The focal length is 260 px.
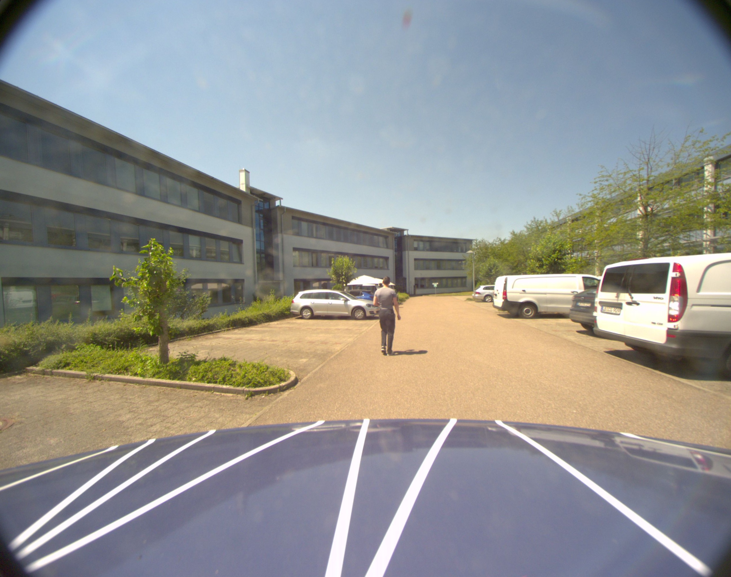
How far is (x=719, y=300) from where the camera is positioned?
3653mm

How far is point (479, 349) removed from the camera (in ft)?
21.9

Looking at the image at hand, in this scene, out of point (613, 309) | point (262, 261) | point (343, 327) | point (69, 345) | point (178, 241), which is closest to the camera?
point (613, 309)

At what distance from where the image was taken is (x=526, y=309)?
10.8 m

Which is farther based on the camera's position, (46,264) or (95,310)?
(95,310)

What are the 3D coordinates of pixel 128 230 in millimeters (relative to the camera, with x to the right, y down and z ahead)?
(-12488, -3189, 13457)

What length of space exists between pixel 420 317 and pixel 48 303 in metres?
16.1

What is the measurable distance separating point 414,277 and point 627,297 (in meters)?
38.7

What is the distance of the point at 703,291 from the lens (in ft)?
12.1

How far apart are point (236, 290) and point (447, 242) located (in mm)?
36944

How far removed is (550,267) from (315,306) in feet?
38.1

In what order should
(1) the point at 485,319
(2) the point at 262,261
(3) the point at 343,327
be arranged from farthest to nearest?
(2) the point at 262,261, (1) the point at 485,319, (3) the point at 343,327

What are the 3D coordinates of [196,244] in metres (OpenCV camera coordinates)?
(-11.38, -3.10, 17.15)

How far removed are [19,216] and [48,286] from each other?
110 inches

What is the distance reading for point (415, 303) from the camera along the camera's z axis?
2393cm

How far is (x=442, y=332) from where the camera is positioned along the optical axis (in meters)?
9.15

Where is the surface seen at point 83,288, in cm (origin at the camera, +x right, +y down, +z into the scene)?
(-1283, -13, 1161)

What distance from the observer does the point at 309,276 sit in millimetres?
27709

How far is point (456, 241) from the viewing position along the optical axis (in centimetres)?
4718

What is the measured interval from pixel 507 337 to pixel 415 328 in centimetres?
325

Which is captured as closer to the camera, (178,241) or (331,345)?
(331,345)

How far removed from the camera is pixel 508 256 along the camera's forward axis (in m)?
31.2

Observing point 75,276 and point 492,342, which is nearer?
point 492,342
